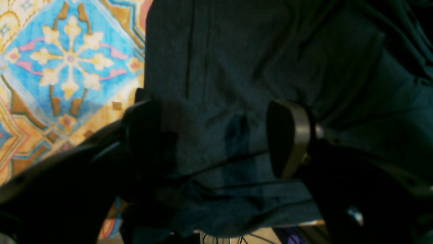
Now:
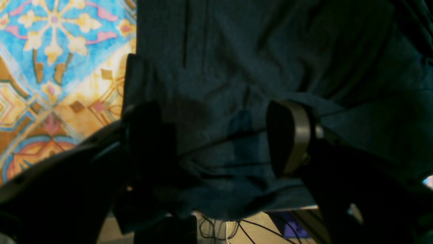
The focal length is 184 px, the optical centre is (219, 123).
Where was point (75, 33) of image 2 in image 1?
[90, 71]
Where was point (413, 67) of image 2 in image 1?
[402, 89]
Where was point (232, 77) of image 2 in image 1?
[231, 105]
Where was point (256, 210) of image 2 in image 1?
[254, 227]
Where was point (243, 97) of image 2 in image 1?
[240, 123]
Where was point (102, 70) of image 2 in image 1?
[113, 102]
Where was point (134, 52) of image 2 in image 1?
[141, 86]
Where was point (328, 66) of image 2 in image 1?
[320, 92]
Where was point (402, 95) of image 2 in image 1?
[391, 116]
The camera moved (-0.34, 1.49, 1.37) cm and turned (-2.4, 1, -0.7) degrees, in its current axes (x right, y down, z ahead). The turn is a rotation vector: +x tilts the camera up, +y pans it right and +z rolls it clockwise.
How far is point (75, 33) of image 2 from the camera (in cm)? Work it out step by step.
Match in image 1: (90, 71)
Lens distortion: small
Without the rotation = (90, 71) rotated by (2.4, -1, 0.7) degrees = (84, 60)
Shift in y = 60 − 33 = 27 px
Pixels from centre = 60 − 123 = -63 px
Depth = (focal length × move down − pixels from centre × move ahead) / shift = (184 × 1.49 − (-63) × 1.37) / 27 = (274.16 − (-86.31)) / 27 = 360.47 / 27 = 13.4 cm
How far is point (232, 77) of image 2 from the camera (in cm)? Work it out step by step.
Match in image 1: (231, 105)
Lens distortion: small
Without the rotation = (231, 105) rotated by (2.4, -1, 0.7) degrees = (228, 97)
Shift in y = 97 − 77 = 20 px
Pixels from centre = 97 − 123 = -26 px
Depth = (focal length × move down − pixels from centre × move ahead) / shift = (184 × 1.49 − (-26) × 1.37) / 20 = (274.16 − (-35.62)) / 20 = 309.78 / 20 = 15.5 cm
